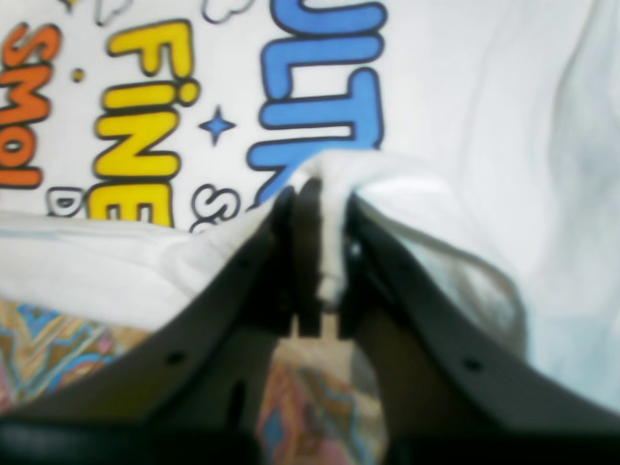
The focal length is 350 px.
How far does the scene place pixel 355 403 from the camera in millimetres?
188

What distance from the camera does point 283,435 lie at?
0.645 ft

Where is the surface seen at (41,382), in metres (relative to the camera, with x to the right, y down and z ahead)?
(-0.185, 0.103, 0.247)

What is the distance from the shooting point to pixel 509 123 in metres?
0.18

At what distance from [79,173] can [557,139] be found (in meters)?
0.30

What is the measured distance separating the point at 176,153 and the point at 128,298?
3.85 inches

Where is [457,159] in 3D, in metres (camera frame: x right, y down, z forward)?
(0.077, -0.038, 0.182)

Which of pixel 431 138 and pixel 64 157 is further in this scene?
pixel 64 157

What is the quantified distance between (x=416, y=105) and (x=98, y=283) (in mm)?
226

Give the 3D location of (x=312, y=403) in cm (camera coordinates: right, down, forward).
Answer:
(0.1, 9.4, 19.4)

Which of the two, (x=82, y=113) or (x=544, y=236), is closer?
(x=544, y=236)

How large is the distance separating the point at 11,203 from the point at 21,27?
0.471 feet

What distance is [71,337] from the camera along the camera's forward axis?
0.803 feet

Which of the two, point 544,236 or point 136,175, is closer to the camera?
point 544,236

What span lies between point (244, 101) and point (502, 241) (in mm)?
168

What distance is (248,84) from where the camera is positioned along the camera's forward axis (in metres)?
0.22

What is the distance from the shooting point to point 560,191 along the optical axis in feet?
0.55

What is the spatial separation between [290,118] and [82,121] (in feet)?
0.52

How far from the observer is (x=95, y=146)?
0.828 ft

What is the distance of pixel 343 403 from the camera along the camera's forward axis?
0.622ft

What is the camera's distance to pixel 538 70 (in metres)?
0.18
